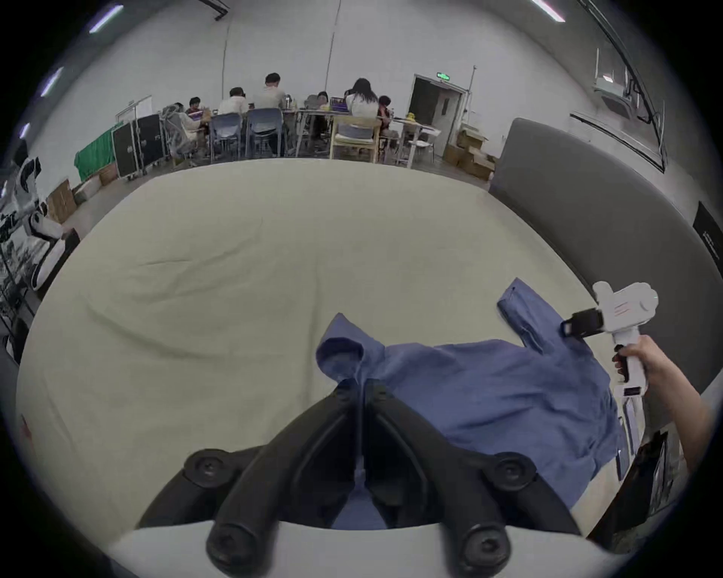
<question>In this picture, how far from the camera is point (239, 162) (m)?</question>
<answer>0.82 metres</answer>
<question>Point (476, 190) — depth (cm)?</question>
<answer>98 centimetres</answer>
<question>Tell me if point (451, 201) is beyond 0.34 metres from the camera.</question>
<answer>yep</answer>
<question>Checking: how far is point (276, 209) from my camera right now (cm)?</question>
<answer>49 centimetres</answer>
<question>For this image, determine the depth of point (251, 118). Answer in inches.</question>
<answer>70 inches</answer>
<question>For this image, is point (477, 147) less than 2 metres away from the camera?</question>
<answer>nope</answer>
